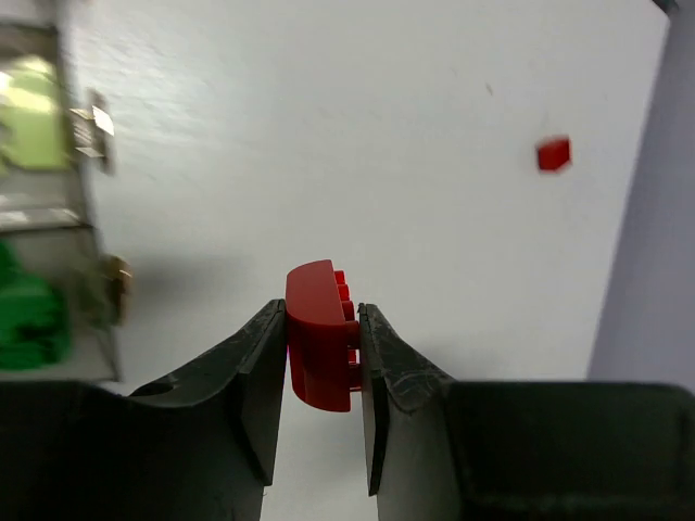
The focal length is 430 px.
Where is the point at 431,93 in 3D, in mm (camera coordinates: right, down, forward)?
(81, -151, 374)

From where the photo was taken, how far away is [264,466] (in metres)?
0.097

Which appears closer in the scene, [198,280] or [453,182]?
[198,280]

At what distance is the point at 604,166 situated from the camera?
0.595 metres

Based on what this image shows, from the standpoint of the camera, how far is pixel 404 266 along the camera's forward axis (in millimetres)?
403

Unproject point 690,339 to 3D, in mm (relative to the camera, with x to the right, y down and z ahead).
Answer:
(543, 116, 653)

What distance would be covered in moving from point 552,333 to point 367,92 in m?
0.465

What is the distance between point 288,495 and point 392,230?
0.257 m

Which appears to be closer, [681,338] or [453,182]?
[453,182]

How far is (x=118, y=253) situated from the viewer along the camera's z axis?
0.257 m

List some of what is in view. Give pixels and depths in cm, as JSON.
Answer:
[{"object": "red lego brick", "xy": [317, 342], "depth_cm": 13.5}]

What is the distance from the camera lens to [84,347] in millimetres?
256

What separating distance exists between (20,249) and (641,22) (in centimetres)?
73.9

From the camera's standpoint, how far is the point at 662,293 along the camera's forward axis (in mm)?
676

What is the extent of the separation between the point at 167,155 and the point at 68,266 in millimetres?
86

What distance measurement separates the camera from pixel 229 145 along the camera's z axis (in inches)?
11.07

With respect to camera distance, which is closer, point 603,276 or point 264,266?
point 264,266

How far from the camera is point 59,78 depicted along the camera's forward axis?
0.630ft
